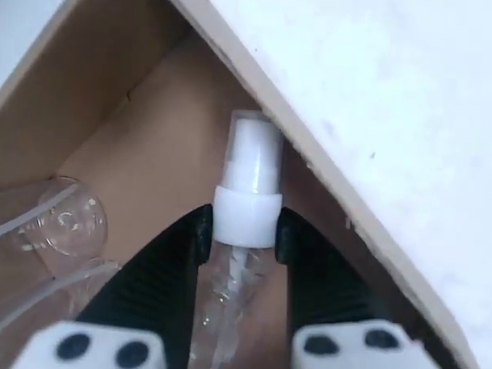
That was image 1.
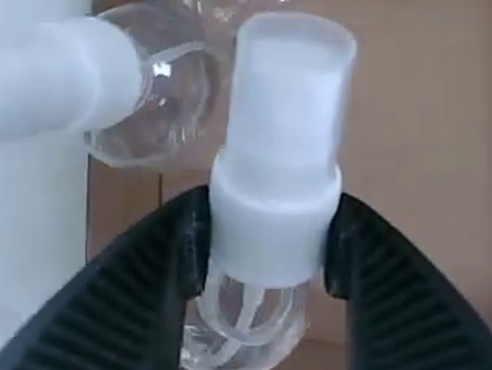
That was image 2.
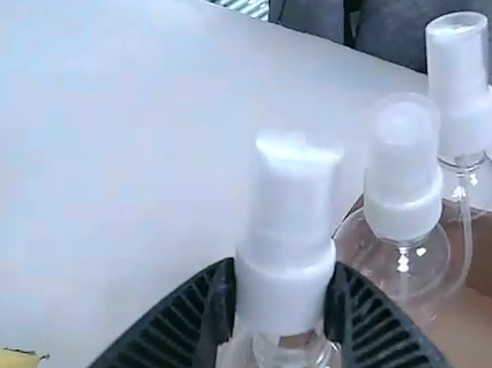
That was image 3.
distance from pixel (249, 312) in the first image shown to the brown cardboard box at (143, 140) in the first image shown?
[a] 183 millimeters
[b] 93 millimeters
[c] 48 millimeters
b
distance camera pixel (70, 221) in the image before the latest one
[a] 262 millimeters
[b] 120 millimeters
a
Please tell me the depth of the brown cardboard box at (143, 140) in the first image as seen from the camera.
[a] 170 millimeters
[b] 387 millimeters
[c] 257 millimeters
a
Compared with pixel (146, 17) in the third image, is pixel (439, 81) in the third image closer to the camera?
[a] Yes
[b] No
a
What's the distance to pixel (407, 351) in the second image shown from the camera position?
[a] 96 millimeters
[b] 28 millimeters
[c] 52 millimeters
a
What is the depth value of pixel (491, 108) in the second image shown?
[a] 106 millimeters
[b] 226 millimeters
b
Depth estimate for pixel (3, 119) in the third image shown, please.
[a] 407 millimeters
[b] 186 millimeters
a
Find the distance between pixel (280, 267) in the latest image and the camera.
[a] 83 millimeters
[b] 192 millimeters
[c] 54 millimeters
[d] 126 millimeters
d
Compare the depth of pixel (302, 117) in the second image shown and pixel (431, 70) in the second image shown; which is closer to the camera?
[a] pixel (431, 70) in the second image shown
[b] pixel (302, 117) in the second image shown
b
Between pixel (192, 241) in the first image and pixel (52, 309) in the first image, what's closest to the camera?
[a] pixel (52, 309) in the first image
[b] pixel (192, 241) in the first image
b
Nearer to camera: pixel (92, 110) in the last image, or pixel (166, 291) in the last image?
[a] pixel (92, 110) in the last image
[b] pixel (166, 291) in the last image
b
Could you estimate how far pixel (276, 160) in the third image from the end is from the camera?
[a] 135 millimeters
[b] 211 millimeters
a
